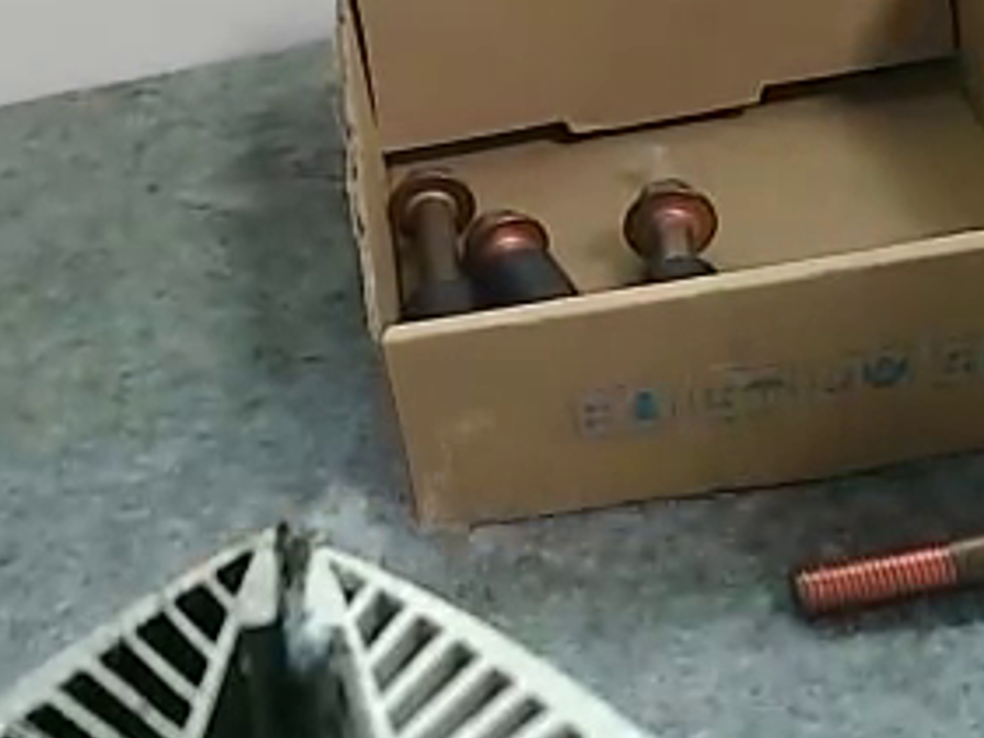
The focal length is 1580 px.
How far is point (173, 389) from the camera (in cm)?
36.0
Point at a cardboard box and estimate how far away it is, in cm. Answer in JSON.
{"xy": [971, 260], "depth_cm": 27.8}
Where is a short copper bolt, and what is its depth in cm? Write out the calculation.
Pixel: (670, 229)
Opposite edges: (625, 230), (716, 230)
Span in the image = 716 - 625 = 91 px
Physical span ≈ 2.0 cm
Distance = focal length * physical span / span in the image = 1580 * 2.0 / 91 = 34.7 cm
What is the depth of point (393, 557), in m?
0.309
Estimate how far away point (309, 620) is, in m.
0.121
